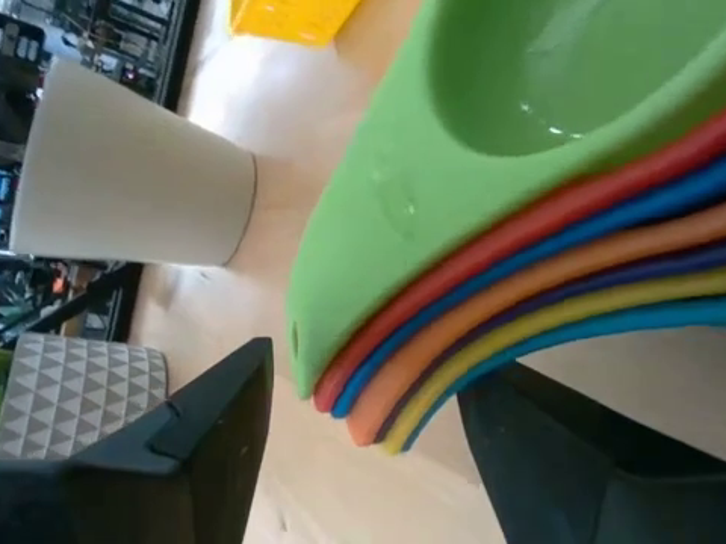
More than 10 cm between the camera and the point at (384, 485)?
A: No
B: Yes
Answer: B: Yes
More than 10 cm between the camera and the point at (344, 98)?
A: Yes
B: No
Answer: A: Yes
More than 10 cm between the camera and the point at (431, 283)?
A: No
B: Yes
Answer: A: No
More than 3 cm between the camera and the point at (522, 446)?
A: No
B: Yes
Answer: B: Yes
